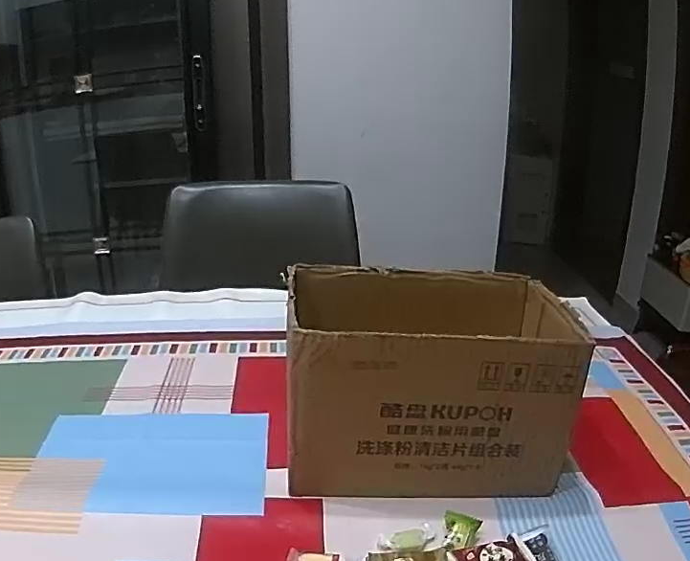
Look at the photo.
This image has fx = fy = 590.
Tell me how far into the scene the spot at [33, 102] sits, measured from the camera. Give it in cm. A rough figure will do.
about 151 centimeters
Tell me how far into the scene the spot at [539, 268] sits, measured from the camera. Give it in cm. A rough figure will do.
about 335 centimeters
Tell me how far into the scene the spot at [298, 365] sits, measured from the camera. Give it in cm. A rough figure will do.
about 40 centimeters
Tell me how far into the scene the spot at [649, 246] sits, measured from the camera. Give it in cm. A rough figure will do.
about 256 centimeters
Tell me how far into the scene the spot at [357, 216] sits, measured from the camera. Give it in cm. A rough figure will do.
about 161 centimeters
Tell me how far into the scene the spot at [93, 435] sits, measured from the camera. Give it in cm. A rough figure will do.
about 51 centimeters
